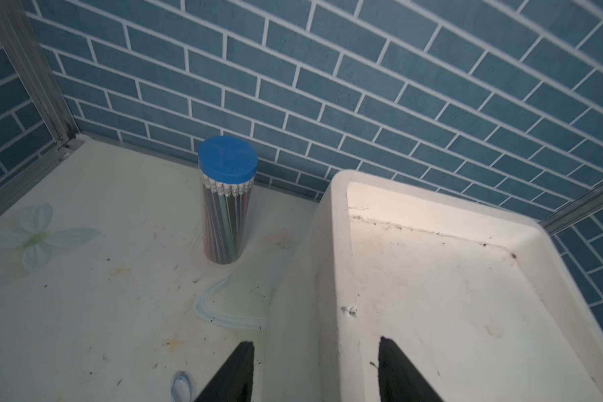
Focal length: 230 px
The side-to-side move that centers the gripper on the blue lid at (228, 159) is 103 mm left.
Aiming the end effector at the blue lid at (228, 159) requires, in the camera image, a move up.
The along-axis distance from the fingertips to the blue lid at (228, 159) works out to 202 mm.
